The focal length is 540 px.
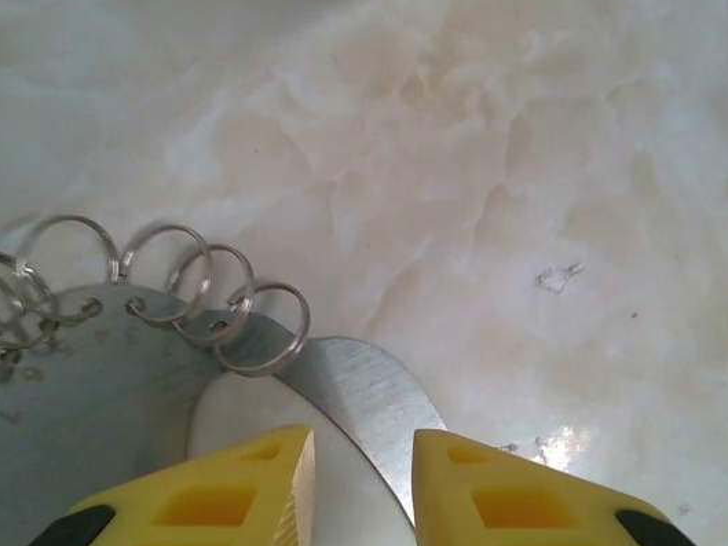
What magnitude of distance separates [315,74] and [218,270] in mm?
61

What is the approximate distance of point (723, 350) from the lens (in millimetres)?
161

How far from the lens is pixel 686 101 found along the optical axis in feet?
0.588

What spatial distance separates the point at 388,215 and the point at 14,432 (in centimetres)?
9.9

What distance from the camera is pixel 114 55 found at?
0.135 m

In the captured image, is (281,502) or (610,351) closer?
(281,502)

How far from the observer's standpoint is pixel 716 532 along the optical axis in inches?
5.83

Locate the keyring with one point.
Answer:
(110, 391)

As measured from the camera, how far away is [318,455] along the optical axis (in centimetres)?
12.8

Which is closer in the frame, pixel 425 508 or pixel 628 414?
pixel 425 508

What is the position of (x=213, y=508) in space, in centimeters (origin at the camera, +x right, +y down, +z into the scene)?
(-2.0, 3.2, 7.4)

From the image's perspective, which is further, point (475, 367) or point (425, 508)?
point (475, 367)

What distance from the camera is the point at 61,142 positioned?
0.128m

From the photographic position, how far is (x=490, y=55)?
0.164m

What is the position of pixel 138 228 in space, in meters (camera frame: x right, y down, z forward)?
(-0.054, -0.011, 0.128)

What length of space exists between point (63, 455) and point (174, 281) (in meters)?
0.043

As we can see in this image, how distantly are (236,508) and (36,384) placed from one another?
2.71 inches

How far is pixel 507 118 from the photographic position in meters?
0.160
